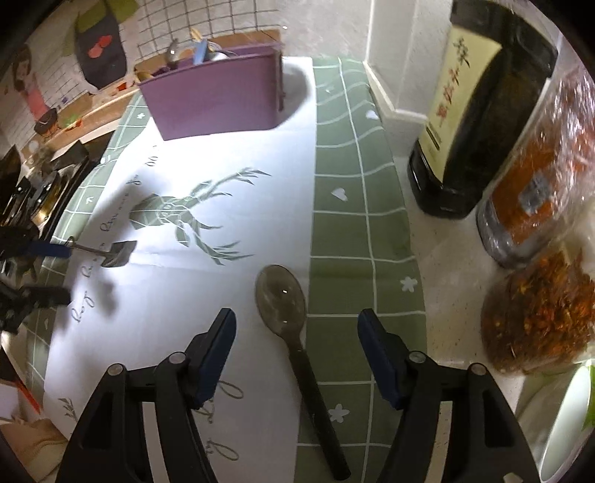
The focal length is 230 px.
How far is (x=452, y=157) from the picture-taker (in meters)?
0.139

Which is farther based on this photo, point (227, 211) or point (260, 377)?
point (227, 211)

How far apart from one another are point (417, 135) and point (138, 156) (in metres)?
0.370

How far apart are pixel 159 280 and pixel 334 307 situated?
14.7 centimetres

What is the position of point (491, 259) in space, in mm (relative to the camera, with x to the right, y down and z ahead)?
(200, 7, 172)

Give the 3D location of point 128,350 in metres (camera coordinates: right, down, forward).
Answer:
(-0.142, 0.083, 0.142)

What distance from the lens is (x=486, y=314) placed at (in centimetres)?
14.6

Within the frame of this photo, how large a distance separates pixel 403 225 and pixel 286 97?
264 mm

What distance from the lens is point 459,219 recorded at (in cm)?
19.4

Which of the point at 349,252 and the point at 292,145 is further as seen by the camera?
the point at 292,145

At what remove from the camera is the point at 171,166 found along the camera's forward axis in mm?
240

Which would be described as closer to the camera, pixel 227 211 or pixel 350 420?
pixel 350 420

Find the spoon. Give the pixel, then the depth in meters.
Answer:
(283, 297), 0.161 meters

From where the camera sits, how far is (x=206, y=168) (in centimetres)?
23.3

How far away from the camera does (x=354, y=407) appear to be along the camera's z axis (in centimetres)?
12.5

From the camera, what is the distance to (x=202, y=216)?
0.660 ft

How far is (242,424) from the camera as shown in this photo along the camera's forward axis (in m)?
0.121

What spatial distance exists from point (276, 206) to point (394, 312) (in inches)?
5.22
